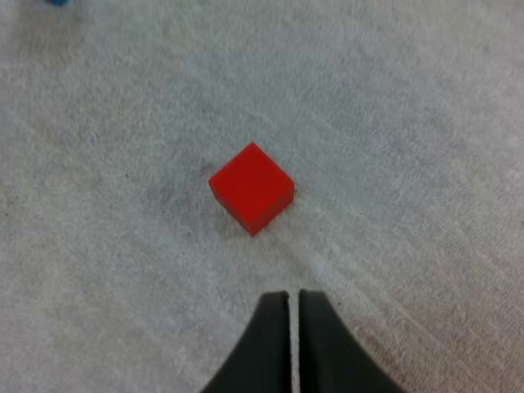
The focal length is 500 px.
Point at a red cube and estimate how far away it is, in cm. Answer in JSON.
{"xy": [251, 187], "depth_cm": 28.2}
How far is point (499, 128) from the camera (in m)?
0.330
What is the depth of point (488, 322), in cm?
29.3
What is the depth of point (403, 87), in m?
0.342
